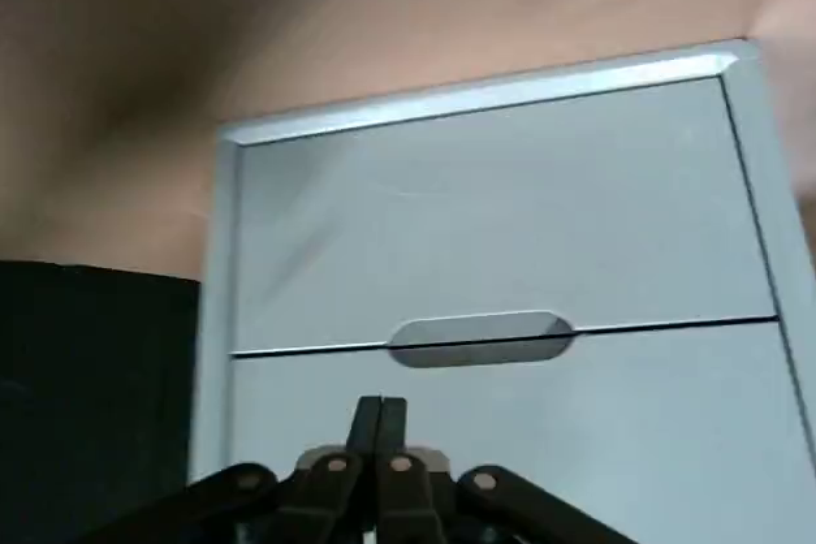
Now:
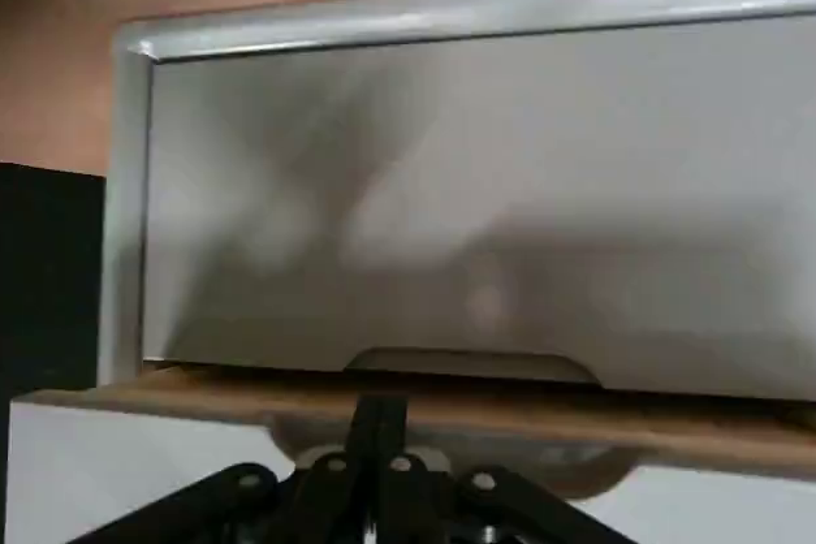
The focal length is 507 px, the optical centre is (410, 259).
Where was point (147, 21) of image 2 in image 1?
[238, 120]
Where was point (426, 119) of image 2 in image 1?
[439, 168]
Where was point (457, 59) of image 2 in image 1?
[458, 127]
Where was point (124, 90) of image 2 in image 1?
[218, 167]
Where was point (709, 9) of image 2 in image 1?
[623, 82]
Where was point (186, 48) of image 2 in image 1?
[265, 136]
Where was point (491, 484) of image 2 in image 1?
on the gripper
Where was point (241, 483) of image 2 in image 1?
on the gripper
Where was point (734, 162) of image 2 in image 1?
[656, 175]
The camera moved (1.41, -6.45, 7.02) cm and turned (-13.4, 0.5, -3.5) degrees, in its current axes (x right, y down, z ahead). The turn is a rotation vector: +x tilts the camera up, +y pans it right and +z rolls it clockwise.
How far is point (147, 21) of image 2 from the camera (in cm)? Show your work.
In image 1: (238, 120)
Lens distortion: small
With the camera's turn undone = (238, 120) rotated by (13.4, -0.5, 3.5) degrees = (229, -32)
Parallax in x = 229 - 147 = 82 px
Pixels from centre = 229 - 410 = -181 px
Depth = (focal length * move right - pixels from centre * move ahead) / parallax = (507 * 1.41 - (-181) * 7.02) / 82 = (714.87 - (-1270.62)) / 82 = 1985.49 / 82 = 24.2 cm
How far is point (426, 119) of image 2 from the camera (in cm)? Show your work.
In image 1: (439, 168)
Lens distortion: small
With the camera's turn undone = (439, 168) rotated by (13.4, -0.5, 3.5) degrees = (446, 40)
Parallax in y = 40 - 119 = -79 px
Pixels from centre = 40 - 259 = -219 px
Depth = (focal length * move down - pixels from centre * move ahead) / parallax = (507 * (-6.45) - (-219) * 7.02) / (-79) = (-3270.15 - (-1537.38)) / (-79) = -1732.77 / (-79) = 21.9 cm
